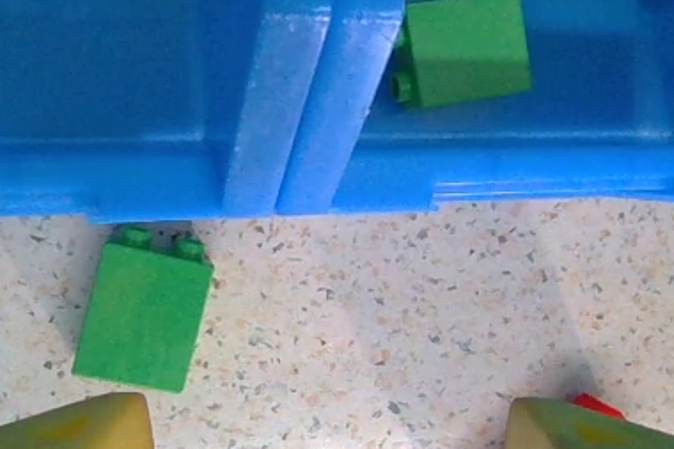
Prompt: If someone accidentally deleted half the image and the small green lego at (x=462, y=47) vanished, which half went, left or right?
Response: Right

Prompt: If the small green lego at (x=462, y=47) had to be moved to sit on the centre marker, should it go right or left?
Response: Left

